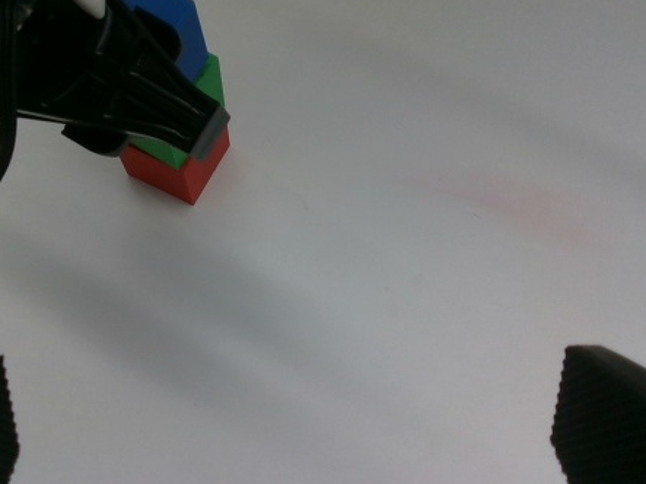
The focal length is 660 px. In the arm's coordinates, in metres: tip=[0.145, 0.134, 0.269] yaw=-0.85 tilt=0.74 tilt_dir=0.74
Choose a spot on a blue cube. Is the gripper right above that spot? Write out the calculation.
Blue cube: pixel (180, 12)
Spot straight below the gripper: (281, 459)
Offset right in the image ≈ -0.048 m
Offset up in the image ≈ 0.183 m
Image right, in the arm's axes = (cos(yaw), sin(yaw)) = (cos(-0.85), sin(-0.85)) = (0.660, -0.751)
Image up, in the arm's axes = (-sin(yaw), cos(yaw)) = (0.751, 0.660)
Move = offset right × image right + offset up × image up = -0.048 × (0.660, -0.751) + 0.183 × (0.751, 0.660) = (0.106, 0.157) m
Target = tip + move = (0.145, 0.134) + (0.106, 0.157) = (0.251, 0.291) m
Length of the move = √(0.106² + 0.157²) = 0.189 m
Lined up (within 0.02 m)? 0.189 ≥ 0.02, so no
